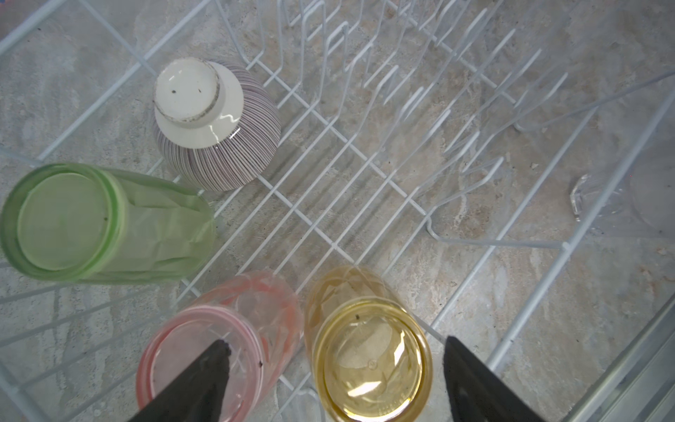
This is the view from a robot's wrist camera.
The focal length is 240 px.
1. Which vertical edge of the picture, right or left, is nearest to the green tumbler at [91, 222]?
left
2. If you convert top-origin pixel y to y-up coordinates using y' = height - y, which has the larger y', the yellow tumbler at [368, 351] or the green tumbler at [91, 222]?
the green tumbler
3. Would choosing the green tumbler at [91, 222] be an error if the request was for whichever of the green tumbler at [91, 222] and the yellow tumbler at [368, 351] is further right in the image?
yes
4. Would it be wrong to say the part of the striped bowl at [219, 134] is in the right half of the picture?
yes
